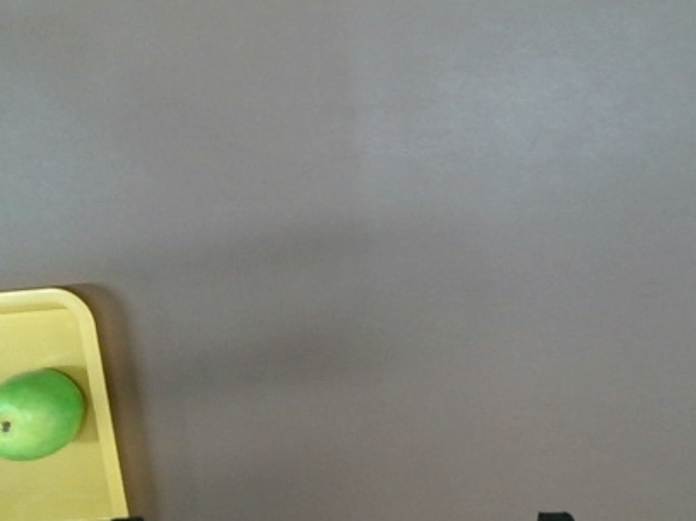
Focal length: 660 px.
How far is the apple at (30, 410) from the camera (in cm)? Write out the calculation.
True size ≈ 7.6 cm
Edges: (18, 374), (46, 455)
Apparent size = √((46 - 18)² + (455 - 374)²) = 86 px
Distance from the camera = focal length × true size / apparent size = 660 × 7.6 / 86 = 58.3 cm
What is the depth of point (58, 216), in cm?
60.3
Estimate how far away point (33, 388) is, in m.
0.578
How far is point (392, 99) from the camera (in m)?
0.571
